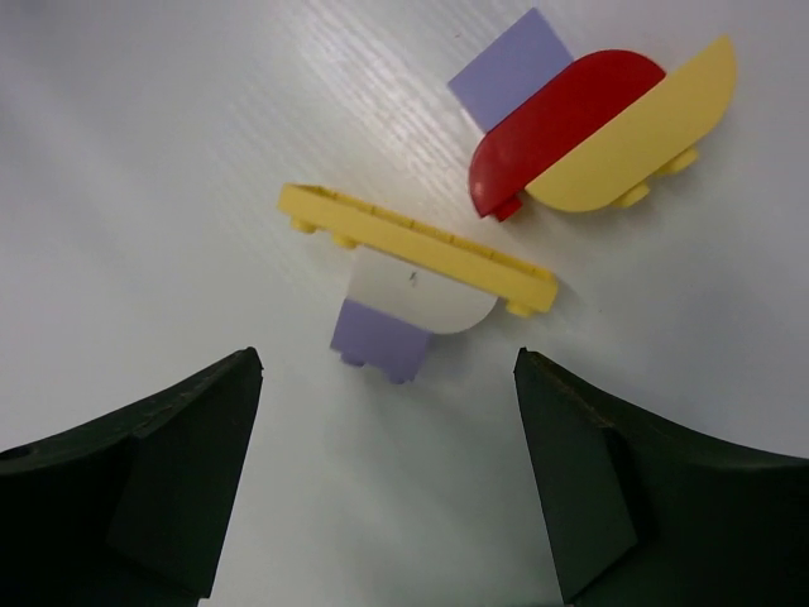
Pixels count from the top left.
If a bug swapped left and right in a detector, which object would it wrongly call the right one, the long yellow bar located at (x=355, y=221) or the lilac block located at (x=523, y=60)?

the long yellow bar

Turn this picture upside down. Is the lilac block located at (x=523, y=60) then on the right or left of the long yellow bar?

left

